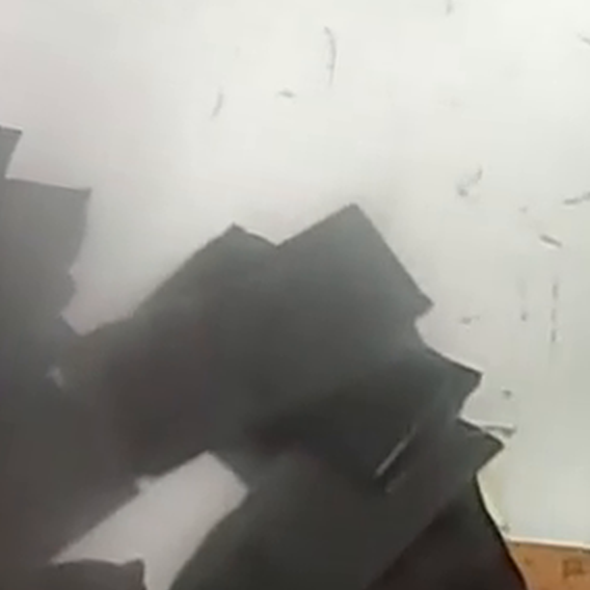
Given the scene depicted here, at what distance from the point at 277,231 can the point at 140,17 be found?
12.9 cm

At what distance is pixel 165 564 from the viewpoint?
1.456 ft

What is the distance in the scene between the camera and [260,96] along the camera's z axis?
54.3cm

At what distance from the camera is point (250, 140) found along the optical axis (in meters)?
0.531

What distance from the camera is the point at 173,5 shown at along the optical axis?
571mm

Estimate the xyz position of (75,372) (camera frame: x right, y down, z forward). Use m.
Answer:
(-0.077, 0.027, 0.481)

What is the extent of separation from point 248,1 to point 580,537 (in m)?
0.269

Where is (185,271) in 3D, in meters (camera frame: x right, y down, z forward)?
(-0.040, -0.009, 0.499)

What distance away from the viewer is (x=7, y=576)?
1.466ft

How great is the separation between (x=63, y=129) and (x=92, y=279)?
74 mm

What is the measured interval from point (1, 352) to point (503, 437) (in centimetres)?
17.9

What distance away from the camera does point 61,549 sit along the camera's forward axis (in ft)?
1.473

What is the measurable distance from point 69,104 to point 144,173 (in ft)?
0.168

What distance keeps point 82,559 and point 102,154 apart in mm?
163

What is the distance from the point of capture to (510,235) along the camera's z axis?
0.501 metres

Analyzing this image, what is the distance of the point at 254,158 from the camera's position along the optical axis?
0.525m

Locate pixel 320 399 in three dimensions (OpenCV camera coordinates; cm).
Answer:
(0.9, 3.5, 46.1)

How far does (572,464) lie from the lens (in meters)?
0.454
